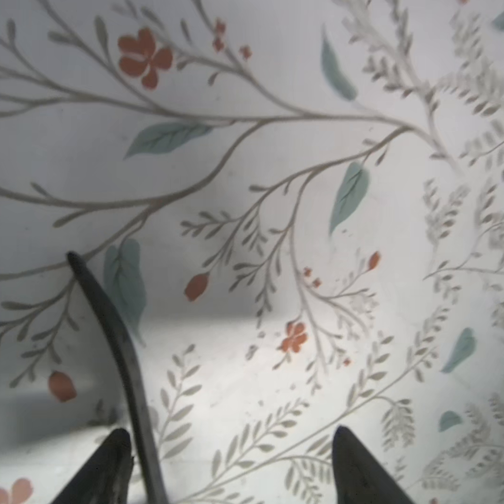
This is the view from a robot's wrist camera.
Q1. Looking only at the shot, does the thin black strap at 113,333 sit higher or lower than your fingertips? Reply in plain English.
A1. The thin black strap at 113,333 is higher in the shot.

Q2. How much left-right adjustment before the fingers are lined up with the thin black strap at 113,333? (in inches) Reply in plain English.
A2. Seen from the wrist camera, the thin black strap at 113,333 is offset from the fingertips by 1.4 in left.

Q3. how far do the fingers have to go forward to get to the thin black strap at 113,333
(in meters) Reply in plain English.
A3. For the fingertips to be even with the thin black strap at 113,333, the arm must advance 0.019 m.

